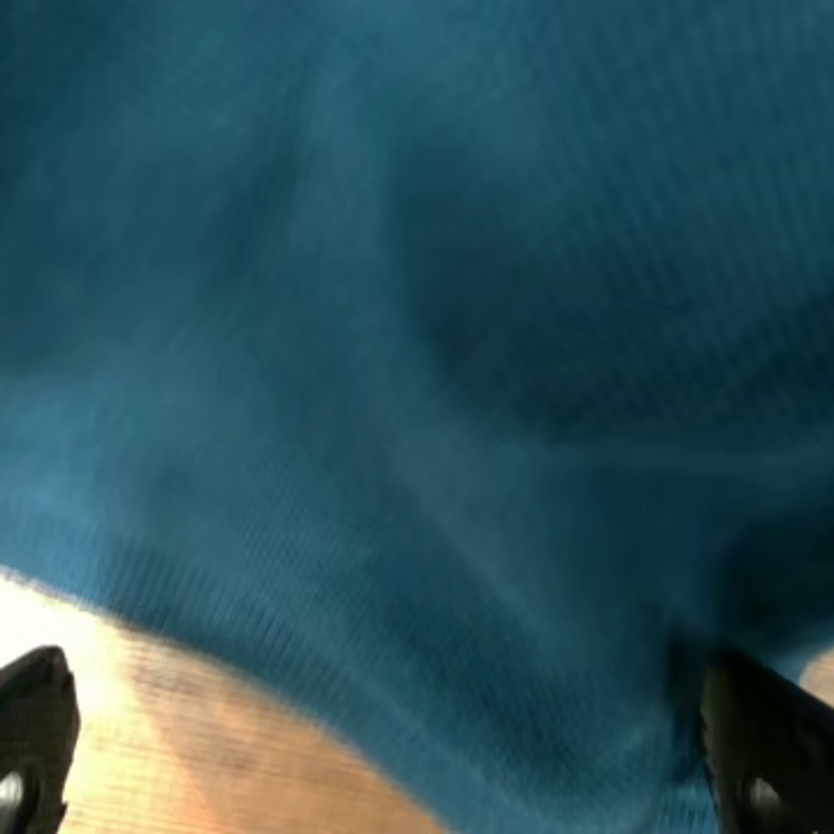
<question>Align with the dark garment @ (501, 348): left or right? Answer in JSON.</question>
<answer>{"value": "right"}</answer>
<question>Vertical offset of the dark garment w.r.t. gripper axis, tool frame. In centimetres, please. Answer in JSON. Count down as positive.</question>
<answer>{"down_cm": -3.5}</answer>
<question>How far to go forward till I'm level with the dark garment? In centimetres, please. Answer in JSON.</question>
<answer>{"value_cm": 2.6}</answer>
